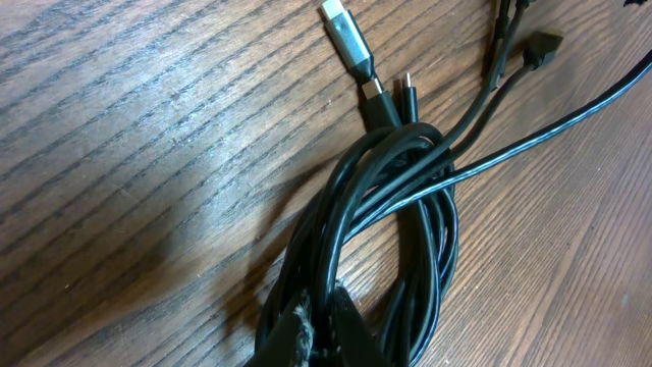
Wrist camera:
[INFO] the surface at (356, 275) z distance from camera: 146 millimeters
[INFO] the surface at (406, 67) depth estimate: 159 millimeters
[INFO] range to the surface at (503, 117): 196 millimeters
